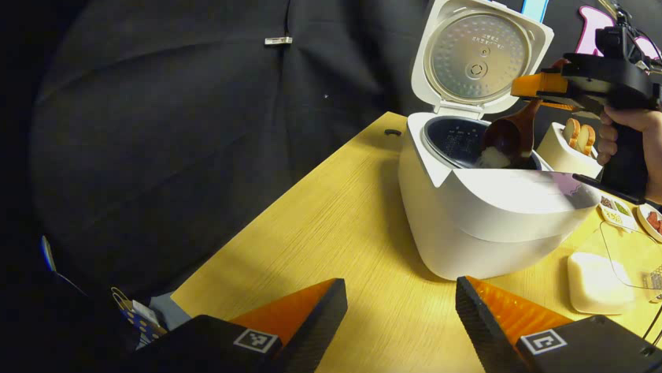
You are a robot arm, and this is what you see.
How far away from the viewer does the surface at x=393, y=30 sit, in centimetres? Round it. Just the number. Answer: 60
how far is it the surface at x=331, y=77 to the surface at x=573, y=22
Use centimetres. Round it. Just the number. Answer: 83
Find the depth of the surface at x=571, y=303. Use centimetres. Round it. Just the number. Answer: 23
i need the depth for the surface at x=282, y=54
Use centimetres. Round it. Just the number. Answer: 73
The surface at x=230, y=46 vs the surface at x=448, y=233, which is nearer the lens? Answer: surface at x=448, y=233
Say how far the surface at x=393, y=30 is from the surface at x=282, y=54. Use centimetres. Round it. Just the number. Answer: 37
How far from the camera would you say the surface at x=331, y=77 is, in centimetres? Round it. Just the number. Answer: 78
